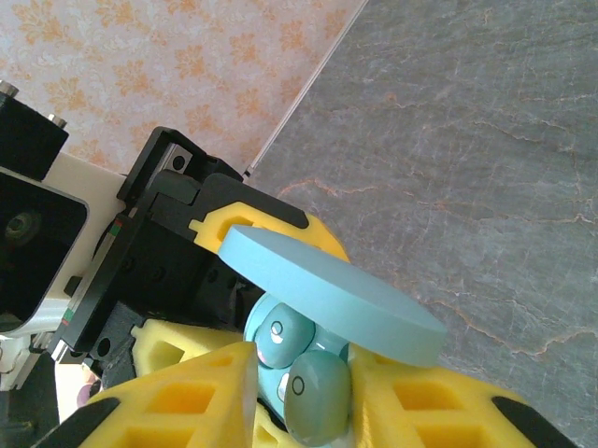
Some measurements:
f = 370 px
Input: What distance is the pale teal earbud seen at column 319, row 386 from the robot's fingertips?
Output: 13 millimetres
